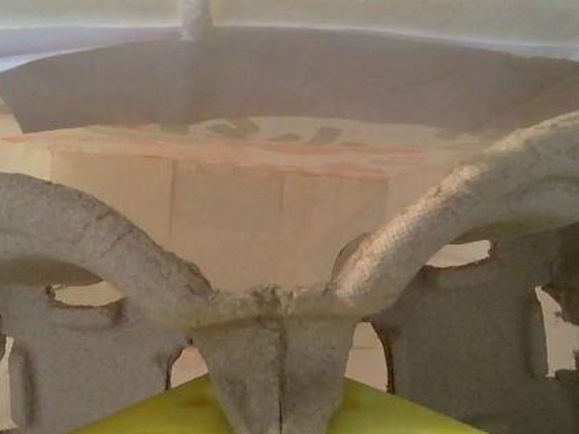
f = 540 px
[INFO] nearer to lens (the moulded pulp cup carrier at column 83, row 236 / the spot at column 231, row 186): The moulded pulp cup carrier at column 83, row 236
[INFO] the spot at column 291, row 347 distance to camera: 7.1 cm
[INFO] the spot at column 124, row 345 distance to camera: 10.8 cm
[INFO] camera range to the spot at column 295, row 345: 7.1 cm
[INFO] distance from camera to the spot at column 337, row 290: 7.0 cm
